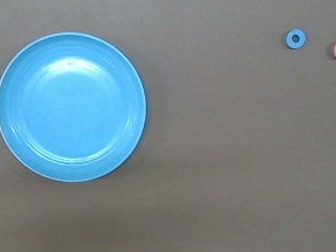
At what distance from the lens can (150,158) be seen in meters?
0.622

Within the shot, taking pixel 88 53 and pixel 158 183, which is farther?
pixel 158 183

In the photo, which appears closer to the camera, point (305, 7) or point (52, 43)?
point (52, 43)

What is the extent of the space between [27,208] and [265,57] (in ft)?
1.275

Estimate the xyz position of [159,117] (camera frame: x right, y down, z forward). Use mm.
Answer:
(-13, -11, 616)

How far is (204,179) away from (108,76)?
0.647ft

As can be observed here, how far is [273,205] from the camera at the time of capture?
655 millimetres

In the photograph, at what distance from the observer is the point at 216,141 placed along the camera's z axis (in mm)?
631

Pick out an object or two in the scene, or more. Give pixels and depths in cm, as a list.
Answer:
- blue plate (71,106): 59.1 cm

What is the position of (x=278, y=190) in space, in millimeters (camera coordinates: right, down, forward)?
(155, 92, 653)

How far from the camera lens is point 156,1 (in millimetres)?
593

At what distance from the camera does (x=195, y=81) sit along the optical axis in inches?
24.21

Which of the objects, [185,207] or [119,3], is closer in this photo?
[119,3]

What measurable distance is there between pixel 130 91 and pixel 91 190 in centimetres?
15.0

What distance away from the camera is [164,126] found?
0.618m

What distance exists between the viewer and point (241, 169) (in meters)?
0.641

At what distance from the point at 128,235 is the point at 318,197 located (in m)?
0.277

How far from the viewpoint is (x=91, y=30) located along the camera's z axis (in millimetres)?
586
